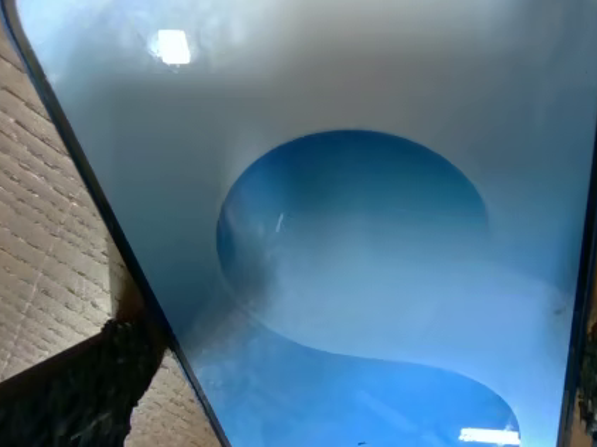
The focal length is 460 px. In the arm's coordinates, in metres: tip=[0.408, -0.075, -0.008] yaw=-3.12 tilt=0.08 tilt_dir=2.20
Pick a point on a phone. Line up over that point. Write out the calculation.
Phone: at (327, 98)
Where the gripper would land: (359, 355)
Gap right in the picture ≈ -0.005 m
Gap up in the picture ≈ 0.056 m
Picture right, in the arm's axes = (cos(yaw), sin(yaw)) = (cos(-3.12), sin(-3.12)) = (-1.000, -0.022)
Picture up, in the arm's axes = (-sin(yaw), cos(yaw)) = (0.022, -1.000)
Move = gap right · picture right + gap up · picture up = -0.005 · (-1.000, -0.022) + 0.056 · (0.022, -1.000) = (0.006, -0.056) m
New position = tip + move = (0.408, -0.075) + (0.006, -0.056) = (0.414, -0.131) m
Distance to move = √(0.006² + (-0.056)²) = 0.056 m
Lined up before the move (within 0.02 m)? 0.056 ≥ 0.02, so no
